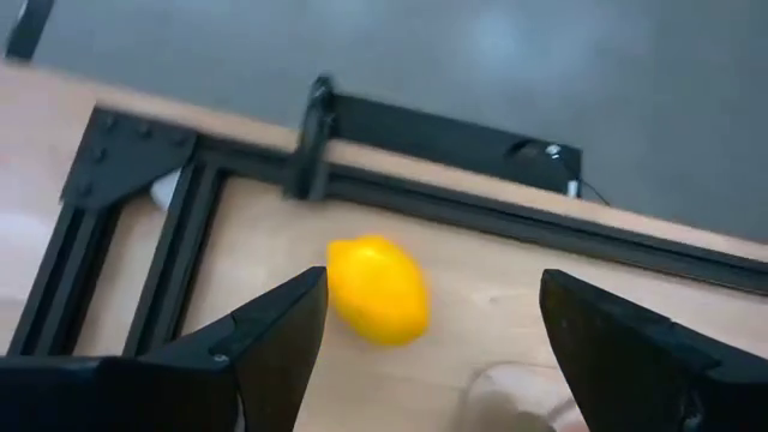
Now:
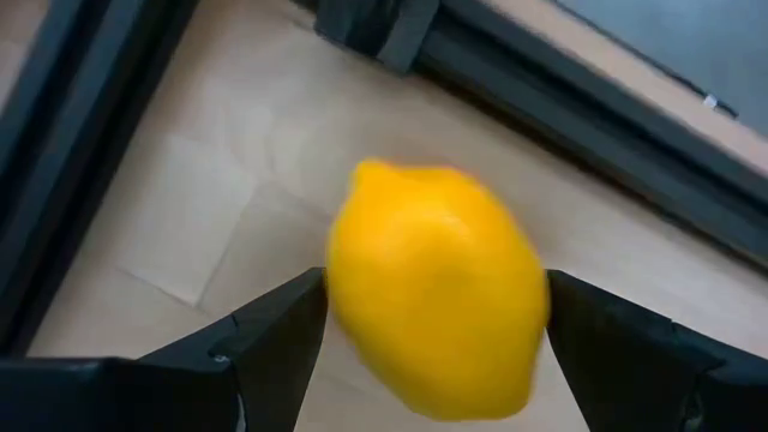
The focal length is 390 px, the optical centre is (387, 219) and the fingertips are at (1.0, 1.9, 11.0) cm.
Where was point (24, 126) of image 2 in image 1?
[159, 273]
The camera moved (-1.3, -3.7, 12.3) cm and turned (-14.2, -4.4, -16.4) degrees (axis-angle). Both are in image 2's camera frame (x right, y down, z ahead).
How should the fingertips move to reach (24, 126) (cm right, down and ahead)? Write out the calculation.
In image 1: (159, 273)
Lens distortion: small
Without the rotation = (159, 273) rotated by (14.2, 4.4, 16.4) degrees = (202, 116)
Shift in x = 202 - 24 = 178 px
Pixels from centre = 202 - 387 = -185 px
Depth = (focal length * move right - pixels from centre * move ahead) / shift = (390 * (-1.3) - (-185) * 12.3) / 178 = (-507 - (-2275.5)) / 178 = 1768.5 / 178 = 9.9 cm
Right of the camera: about -9.4 cm
Down from the camera: about -2.4 cm
Offset = (right, down, depth) - fingertips = (-9.4, -2.4, 9.9) - (1.0, 1.9, 11.0) = (-10.4, -4.3, -1.1) cm
If I closed now, would that point be between the fingertips? no
